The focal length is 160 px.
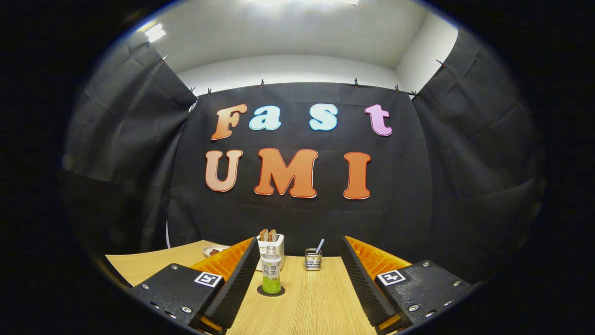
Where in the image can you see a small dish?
[215, 250]

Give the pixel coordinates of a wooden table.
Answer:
[306, 306]

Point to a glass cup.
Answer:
(313, 259)

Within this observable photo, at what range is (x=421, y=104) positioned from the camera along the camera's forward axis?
96.4cm

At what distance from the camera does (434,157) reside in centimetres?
81.2

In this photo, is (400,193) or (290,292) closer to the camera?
(290,292)

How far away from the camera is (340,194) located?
0.839 metres

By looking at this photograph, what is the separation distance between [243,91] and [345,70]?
1.382m

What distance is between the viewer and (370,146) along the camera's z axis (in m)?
0.924

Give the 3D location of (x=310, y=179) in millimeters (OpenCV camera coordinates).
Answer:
(69, 73, 872)

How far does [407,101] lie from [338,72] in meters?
1.071

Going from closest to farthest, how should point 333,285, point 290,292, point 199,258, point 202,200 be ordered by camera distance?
point 290,292
point 333,285
point 199,258
point 202,200

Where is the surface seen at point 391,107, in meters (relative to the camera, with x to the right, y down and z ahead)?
(0.727, -0.540, 1.038)

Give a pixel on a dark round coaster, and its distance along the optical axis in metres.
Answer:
(282, 291), 0.346 metres

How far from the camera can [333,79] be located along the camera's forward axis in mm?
1643

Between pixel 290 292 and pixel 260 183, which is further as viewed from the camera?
pixel 260 183

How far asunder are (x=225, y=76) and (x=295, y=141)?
1.835 metres

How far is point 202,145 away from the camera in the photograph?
1.051 m

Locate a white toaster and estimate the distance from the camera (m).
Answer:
(280, 243), 0.604 m

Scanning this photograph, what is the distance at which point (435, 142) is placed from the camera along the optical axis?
80.9 cm

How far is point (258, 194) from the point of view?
87.6 cm

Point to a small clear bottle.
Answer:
[272,269]

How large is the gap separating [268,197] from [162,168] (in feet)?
2.816
